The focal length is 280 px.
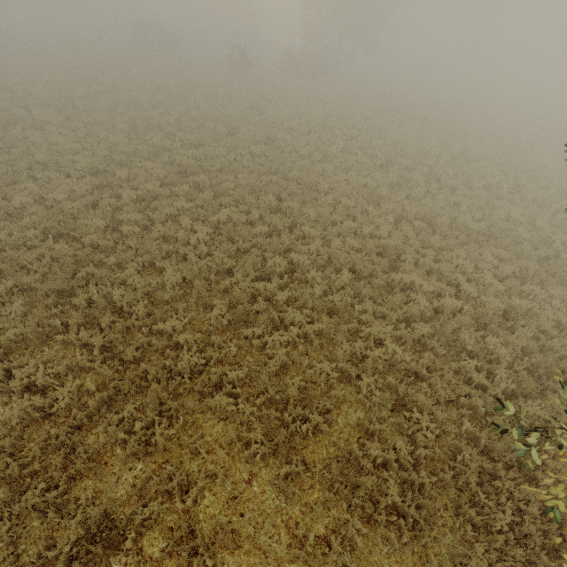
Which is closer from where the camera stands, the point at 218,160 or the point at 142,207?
the point at 142,207

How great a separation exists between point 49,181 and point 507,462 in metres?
16.7

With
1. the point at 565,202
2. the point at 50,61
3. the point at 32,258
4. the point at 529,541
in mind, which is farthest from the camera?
the point at 50,61

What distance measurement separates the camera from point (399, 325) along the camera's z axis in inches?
298

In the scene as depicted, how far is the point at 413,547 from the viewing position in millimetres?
4504

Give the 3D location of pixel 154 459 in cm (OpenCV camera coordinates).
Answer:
(-228, 311, 501)

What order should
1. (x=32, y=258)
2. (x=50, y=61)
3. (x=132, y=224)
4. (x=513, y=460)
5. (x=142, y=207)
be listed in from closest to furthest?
(x=513, y=460) < (x=32, y=258) < (x=132, y=224) < (x=142, y=207) < (x=50, y=61)

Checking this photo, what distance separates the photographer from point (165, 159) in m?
13.5

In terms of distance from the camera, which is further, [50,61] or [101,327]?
[50,61]

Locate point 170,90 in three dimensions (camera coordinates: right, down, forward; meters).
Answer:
(-9.34, -15.94, 23.45)

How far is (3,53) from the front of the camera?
2861 centimetres

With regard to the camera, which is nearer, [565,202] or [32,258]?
[32,258]

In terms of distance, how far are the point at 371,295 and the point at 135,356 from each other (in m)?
6.31

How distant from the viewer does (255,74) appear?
33062 millimetres

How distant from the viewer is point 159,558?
413 cm

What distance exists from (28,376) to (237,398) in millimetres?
4167

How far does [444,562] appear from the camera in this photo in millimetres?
4410

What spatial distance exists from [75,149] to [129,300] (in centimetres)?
1091

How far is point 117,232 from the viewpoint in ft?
30.5

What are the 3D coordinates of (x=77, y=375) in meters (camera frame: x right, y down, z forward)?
(-4.05, 1.80, 5.57)

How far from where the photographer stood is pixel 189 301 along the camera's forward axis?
7.63 meters
